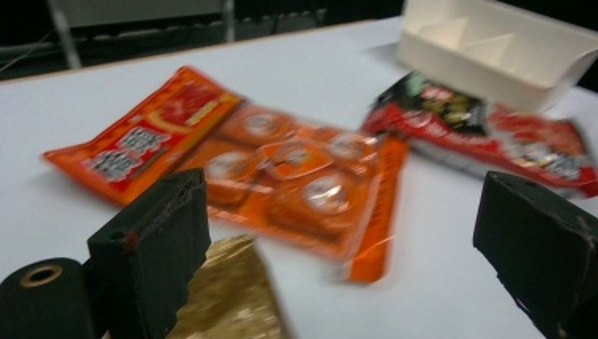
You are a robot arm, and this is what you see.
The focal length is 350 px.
Between point (227, 112) and the gold packet @ (227, 322), the object deeper in the scene is point (227, 112).
In camera coordinates, point (421, 15) has a depth of 20.2 in.
The segment joining the gold packet @ (227, 322) and point (79, 13) has a length of 68.3 in.
